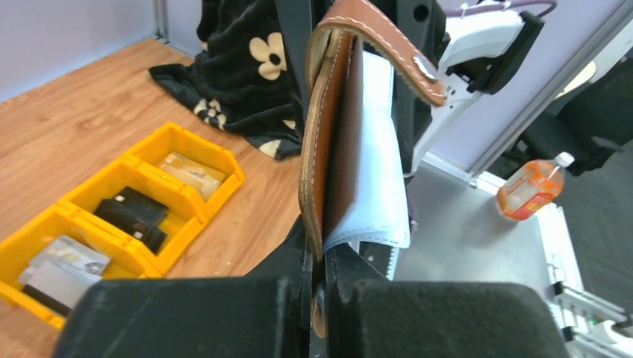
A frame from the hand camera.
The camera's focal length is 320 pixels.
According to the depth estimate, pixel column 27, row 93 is 66.5 cm from the camera.
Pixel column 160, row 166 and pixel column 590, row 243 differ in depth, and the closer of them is pixel column 160, row 166.
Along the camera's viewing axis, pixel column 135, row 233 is 51.1 cm out.
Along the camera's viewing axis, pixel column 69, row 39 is 71.9 cm out.
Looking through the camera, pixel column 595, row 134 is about 210.5 cm away.
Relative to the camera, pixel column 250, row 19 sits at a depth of 62.1 cm.
